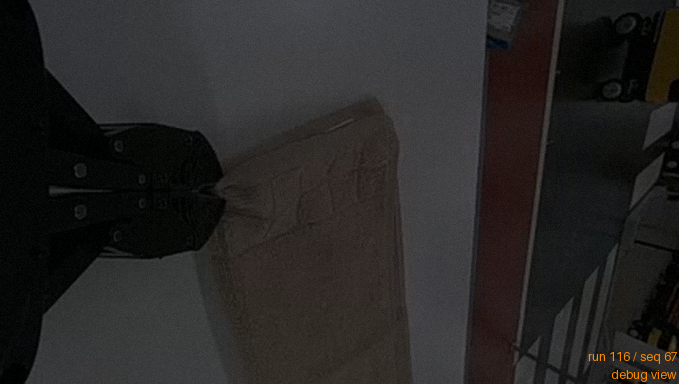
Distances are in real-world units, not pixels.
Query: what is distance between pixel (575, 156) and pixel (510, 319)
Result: 1.63 metres
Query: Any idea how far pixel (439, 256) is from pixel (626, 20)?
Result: 3.73 metres
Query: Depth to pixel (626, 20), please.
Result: 2.91 metres
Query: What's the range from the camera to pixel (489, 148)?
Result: 2.07 metres
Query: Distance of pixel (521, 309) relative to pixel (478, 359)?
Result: 0.73 metres
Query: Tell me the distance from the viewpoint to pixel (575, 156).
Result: 3.20 metres
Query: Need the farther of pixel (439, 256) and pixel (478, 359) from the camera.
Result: pixel (478, 359)
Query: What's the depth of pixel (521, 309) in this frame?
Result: 3.09 metres
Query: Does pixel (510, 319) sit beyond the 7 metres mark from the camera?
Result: no
